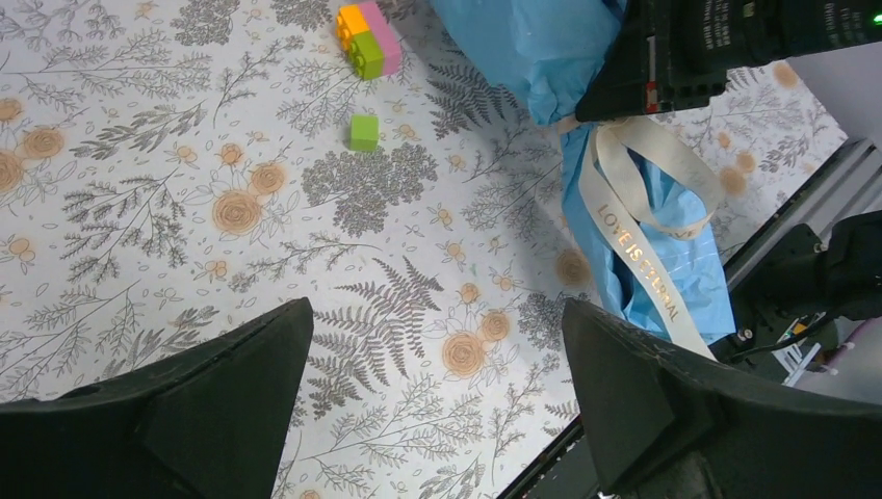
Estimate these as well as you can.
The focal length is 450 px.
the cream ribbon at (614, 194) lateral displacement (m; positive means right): 0.13
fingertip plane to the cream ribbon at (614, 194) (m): 0.17
